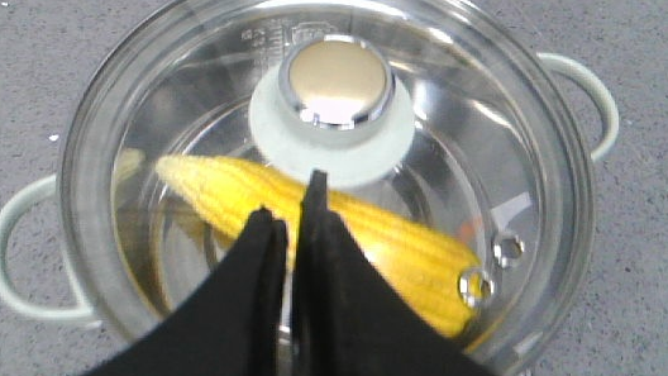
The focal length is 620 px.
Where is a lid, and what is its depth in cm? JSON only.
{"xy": [352, 70], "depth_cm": 24.1}
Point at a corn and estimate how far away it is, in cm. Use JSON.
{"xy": [421, 261], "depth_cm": 28.0}
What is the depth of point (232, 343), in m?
0.07
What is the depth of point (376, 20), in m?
0.35
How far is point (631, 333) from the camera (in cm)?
37.8
